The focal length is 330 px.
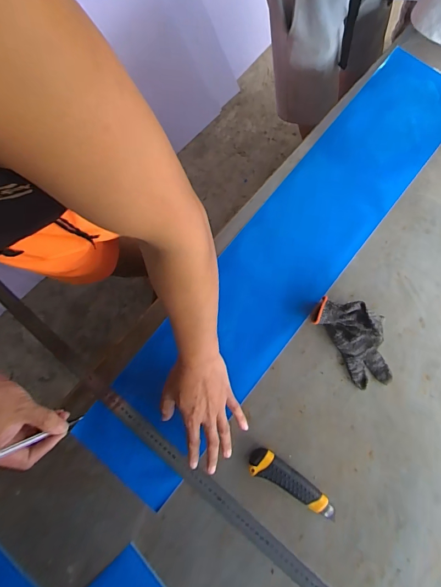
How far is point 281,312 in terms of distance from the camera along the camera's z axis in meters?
0.600

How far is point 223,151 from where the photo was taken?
140.1cm

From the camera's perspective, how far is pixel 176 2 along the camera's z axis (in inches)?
41.08

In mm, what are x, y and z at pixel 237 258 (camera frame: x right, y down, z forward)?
(45, -77, 655)

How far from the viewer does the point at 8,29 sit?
14.1cm

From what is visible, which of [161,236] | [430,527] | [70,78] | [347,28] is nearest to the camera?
[70,78]

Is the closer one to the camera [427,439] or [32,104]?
[32,104]

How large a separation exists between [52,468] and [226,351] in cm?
34.2

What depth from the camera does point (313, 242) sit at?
615 mm

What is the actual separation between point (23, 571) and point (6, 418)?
1.097ft

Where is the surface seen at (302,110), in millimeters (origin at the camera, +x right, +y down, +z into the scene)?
(242, -525, 842)

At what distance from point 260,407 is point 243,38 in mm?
1452

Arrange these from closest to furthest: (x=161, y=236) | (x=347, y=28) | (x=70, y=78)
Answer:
1. (x=70, y=78)
2. (x=161, y=236)
3. (x=347, y=28)

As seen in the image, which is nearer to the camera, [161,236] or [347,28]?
[161,236]

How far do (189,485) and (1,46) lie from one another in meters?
0.635

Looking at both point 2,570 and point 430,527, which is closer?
point 430,527

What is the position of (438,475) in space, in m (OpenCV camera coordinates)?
(0.362, 0.289, 0.535)

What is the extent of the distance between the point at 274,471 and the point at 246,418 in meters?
0.092

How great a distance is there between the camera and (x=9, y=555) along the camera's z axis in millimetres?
686

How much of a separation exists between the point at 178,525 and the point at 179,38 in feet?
4.610

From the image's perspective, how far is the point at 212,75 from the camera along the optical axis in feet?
4.241

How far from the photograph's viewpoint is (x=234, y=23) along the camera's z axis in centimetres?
121.4

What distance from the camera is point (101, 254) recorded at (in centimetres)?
81.5
